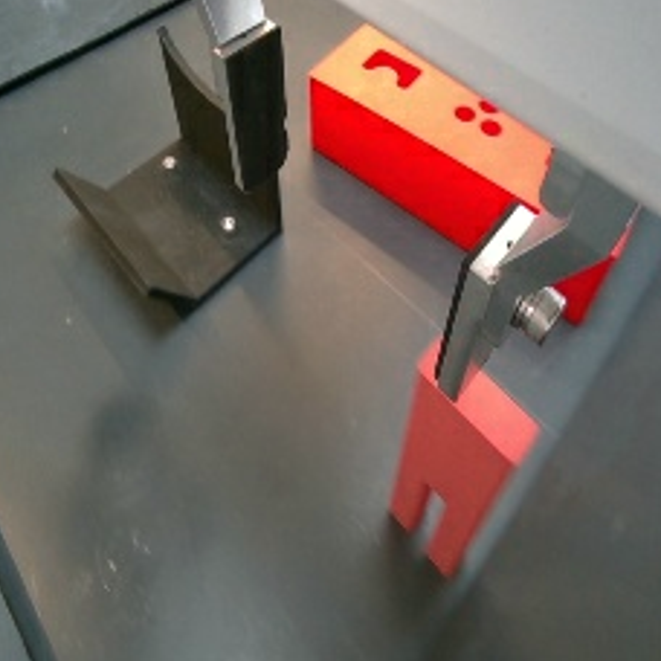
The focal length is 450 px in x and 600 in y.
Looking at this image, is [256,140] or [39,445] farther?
[39,445]

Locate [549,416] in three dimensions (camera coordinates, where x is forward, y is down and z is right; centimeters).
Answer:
(26.4, 3.8, 12.8)

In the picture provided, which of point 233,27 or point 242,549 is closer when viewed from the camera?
point 233,27

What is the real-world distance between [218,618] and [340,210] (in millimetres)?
225

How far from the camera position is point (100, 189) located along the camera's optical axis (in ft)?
1.099

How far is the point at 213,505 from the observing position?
0.786 feet

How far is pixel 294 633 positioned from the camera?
0.693ft

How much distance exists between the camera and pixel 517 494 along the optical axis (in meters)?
0.243

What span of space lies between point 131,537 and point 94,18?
1.351ft

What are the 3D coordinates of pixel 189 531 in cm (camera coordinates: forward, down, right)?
(23.3, 7.9, -7.3)

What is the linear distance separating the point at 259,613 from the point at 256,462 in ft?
0.196

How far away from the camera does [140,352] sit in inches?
11.25

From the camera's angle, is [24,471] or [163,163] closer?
[24,471]

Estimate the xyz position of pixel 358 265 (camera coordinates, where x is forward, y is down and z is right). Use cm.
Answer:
(31.9, -3.4, 1.9)

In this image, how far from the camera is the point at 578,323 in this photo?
0.956 ft

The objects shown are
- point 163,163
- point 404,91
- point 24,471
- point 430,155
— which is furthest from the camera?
point 163,163

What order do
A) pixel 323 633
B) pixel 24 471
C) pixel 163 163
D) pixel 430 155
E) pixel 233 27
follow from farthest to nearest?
pixel 163 163 → pixel 430 155 → pixel 24 471 → pixel 323 633 → pixel 233 27

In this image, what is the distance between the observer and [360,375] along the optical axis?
10.91 inches

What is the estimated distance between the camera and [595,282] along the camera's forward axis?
0.888 ft

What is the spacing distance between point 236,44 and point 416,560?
0.625 feet

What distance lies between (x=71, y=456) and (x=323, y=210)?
0.684 ft

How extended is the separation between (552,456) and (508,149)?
0.151 meters

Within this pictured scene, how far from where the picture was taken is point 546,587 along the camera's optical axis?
18.8 cm
